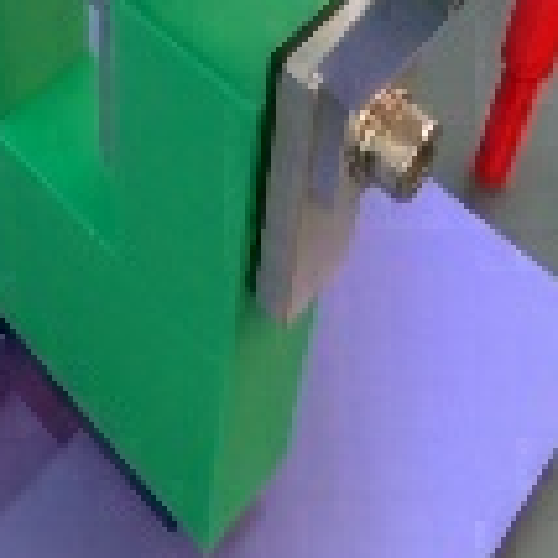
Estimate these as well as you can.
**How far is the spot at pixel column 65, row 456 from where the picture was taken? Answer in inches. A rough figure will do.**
about 8 inches

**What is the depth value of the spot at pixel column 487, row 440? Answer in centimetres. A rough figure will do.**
about 24 centimetres

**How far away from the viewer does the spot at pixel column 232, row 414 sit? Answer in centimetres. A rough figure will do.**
about 16 centimetres

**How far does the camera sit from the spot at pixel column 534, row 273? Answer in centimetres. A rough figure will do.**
about 27 centimetres

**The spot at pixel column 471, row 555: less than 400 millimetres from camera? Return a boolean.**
true

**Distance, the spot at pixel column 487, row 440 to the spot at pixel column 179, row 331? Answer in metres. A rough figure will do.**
about 0.11 metres

